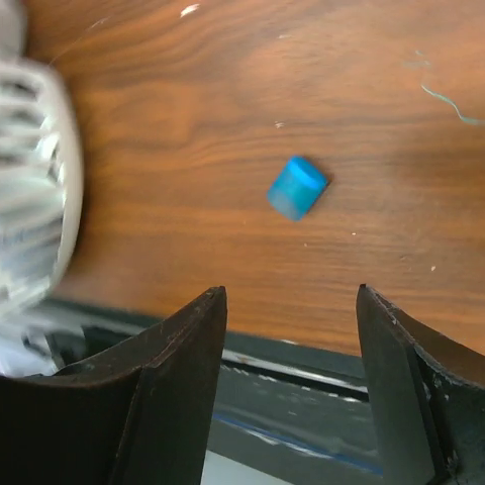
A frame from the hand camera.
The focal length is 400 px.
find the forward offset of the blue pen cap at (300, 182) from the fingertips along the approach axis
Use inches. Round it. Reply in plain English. In the pointing direction, the distance still to close between the jaws and the blue pen cap at (300, 182) is 4 in.
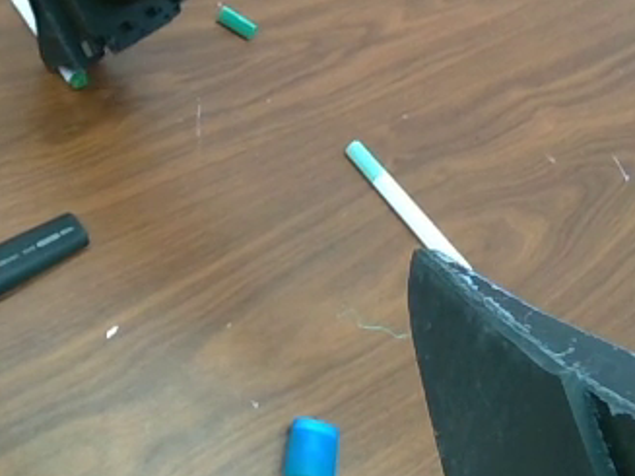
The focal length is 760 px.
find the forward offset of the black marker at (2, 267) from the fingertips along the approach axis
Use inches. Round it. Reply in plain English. In the pointing direction, the distance still to close between the jaws and the black marker at (2, 267) is 6 in.
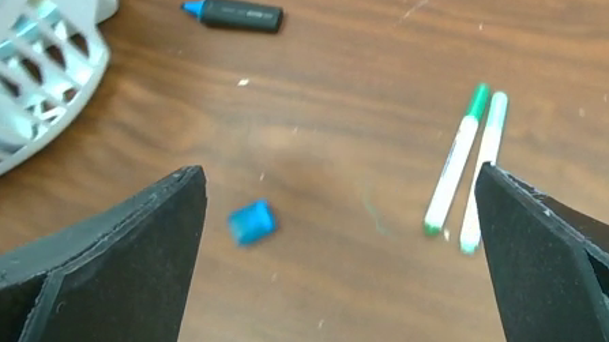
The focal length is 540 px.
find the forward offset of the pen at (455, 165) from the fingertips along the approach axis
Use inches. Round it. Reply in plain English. In the pointing direction, the distance still to close between the jaws and the pen at (455, 165) is 6 in.
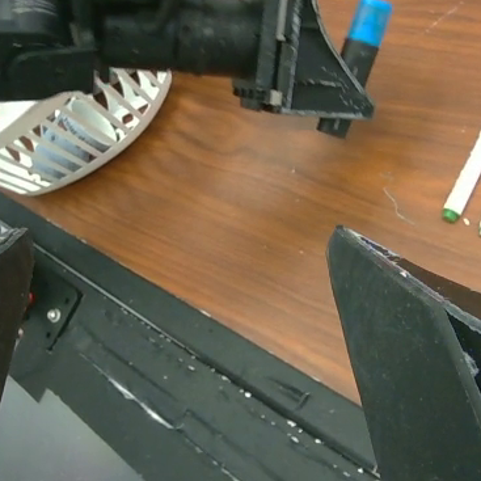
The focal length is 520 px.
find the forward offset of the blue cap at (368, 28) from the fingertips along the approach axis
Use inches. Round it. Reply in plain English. In the pointing direction, the distance still to close between the jaws and the blue cap at (368, 28) is 10 in.
